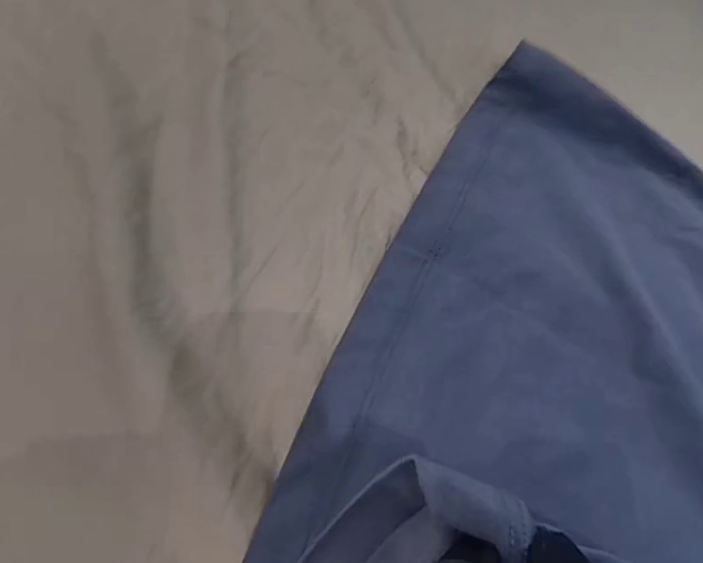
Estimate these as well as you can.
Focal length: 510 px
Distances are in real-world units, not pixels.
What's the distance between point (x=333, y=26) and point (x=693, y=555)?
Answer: 0.314 metres
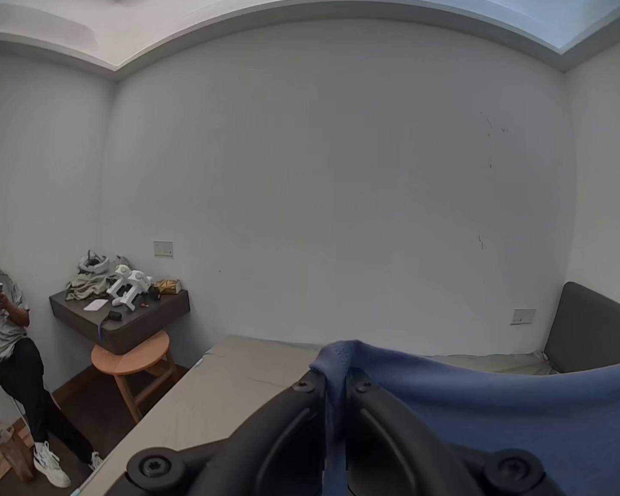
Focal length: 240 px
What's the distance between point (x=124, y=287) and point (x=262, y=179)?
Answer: 0.984 metres
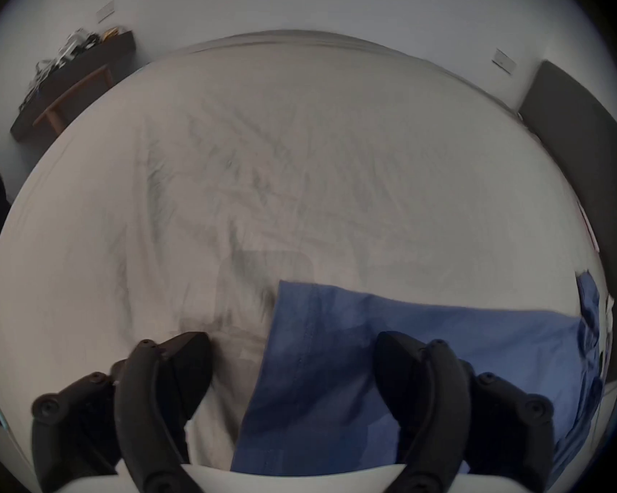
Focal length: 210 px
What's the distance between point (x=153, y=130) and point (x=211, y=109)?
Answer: 0.073 metres
